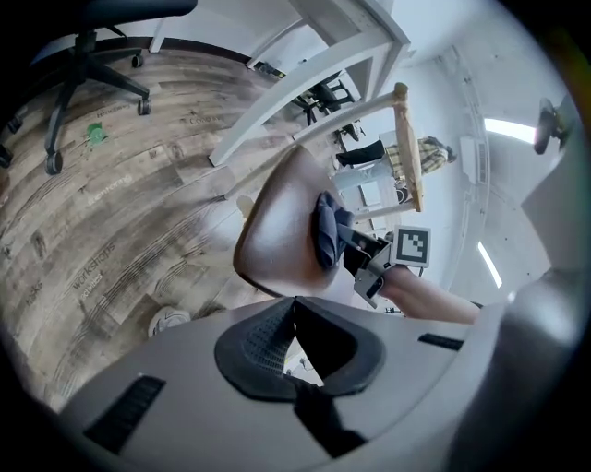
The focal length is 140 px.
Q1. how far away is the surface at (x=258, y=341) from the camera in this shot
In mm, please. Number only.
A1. 66

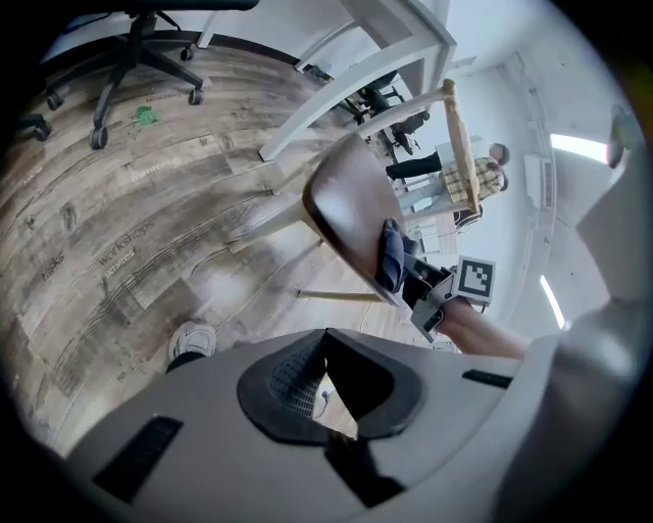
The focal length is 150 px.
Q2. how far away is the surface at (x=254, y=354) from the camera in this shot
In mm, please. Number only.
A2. 71

